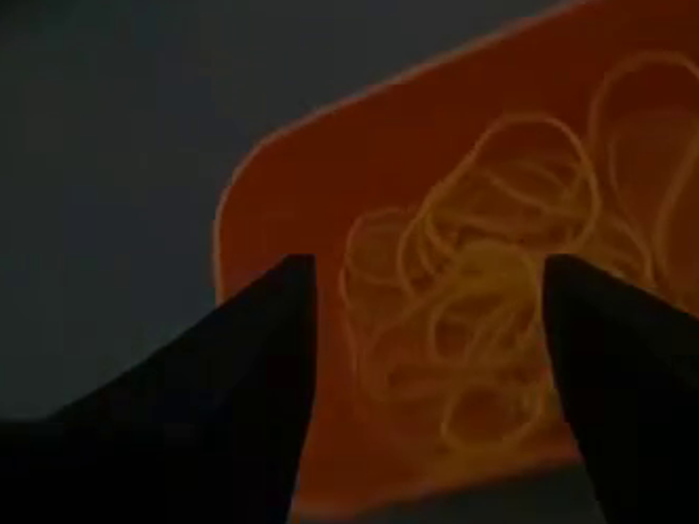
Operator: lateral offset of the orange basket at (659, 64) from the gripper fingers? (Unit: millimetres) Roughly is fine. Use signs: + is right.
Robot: +68
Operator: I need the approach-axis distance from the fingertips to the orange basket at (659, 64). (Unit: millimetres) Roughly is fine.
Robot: 89
